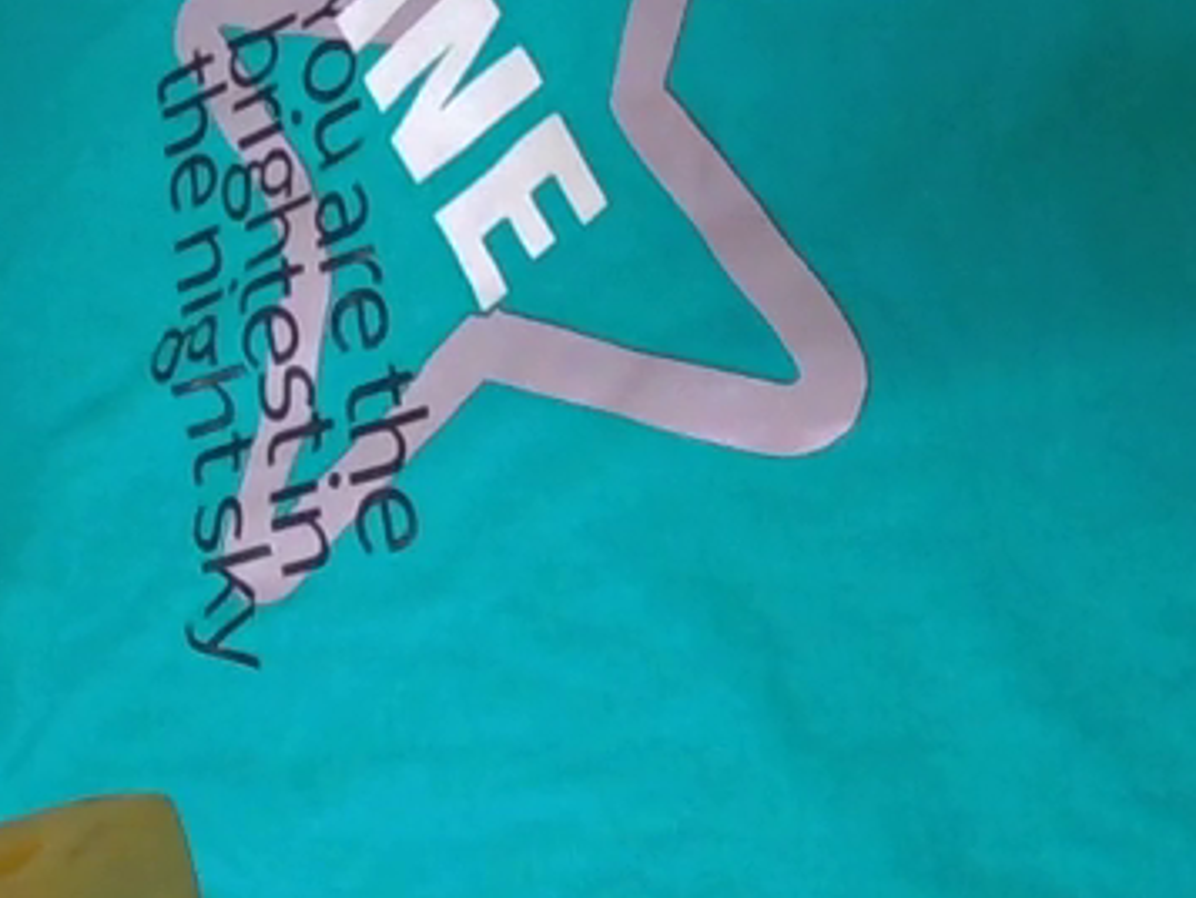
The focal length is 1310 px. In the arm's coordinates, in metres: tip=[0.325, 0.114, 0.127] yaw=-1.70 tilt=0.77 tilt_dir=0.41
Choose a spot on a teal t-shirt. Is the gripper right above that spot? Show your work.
Teal t-shirt: at (725, 252)
Where the gripper would land: (1055, 726)
Gap right in the picture ≈ -0.050 m
Gap up in the picture ≈ 0.077 m
Picture right, in the arm's axes = (cos(yaw), sin(yaw)) = (cos(-1.70), sin(-1.70)) = (-0.129, -0.992)
Picture up, in the arm's axes = (-sin(yaw), cos(yaw)) = (0.992, -0.129)
Move = gap right * picture right + gap up * picture up = -0.050 * (-0.129, -0.992) + 0.077 * (0.992, -0.129) = (0.083, 0.040) m
Target = tip + move = (0.325, 0.114) + (0.083, 0.040) = (0.408, 0.154) m
Distance to move = sqrt(0.083^2 + 0.040^2) = 0.092 m
Lined up (within 0.02 m)? 0.092 >= 0.02, so no
